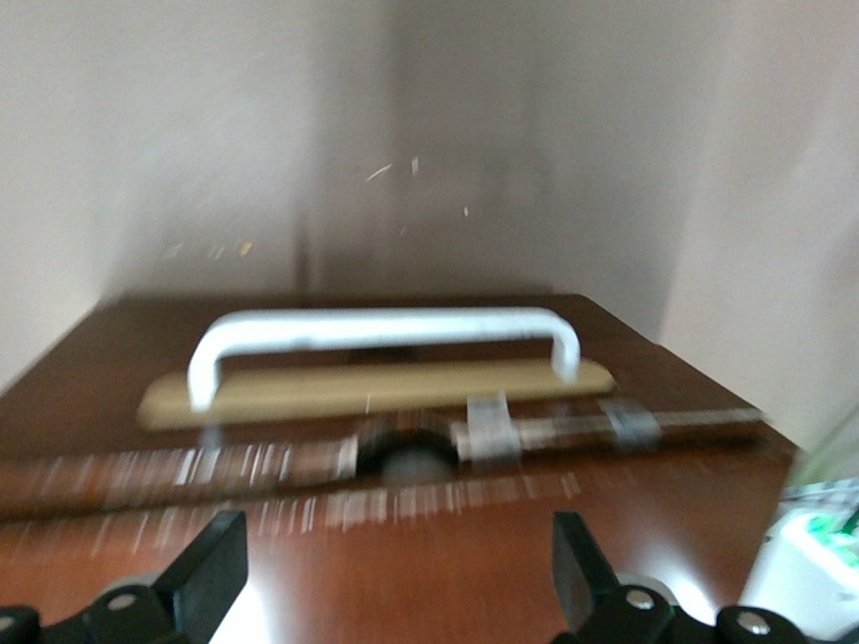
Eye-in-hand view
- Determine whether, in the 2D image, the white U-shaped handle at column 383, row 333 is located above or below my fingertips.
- Above
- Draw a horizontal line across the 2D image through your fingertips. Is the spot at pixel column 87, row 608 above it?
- No
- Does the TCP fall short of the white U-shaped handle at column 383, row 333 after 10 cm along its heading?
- No
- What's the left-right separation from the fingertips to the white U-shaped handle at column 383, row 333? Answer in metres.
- Left 0.010 m
